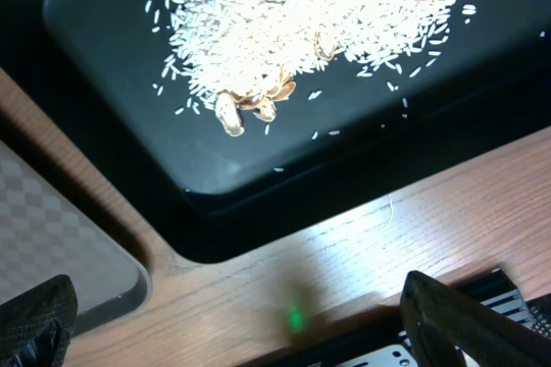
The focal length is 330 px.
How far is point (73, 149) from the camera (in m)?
0.22
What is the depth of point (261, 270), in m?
0.28
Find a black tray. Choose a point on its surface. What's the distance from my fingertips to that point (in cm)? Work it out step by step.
Where the fingertips would meet: pixel (230, 303), depth: about 9.5 cm
Black tray: pixel (213, 194), depth: about 23.5 cm
Forward = object depth - fingertip depth = 23.5 - 9.5 = 14.0 cm
Right of the fingertips: about -1.2 cm
Down from the fingertips: about -2.6 cm
Distance = sqrt(forward^2 + right^2 + down^2) = sqrt(14.0^2 + (-1.2)^2 + (-2.6)^2) = 14.3 cm
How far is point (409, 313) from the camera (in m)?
0.09
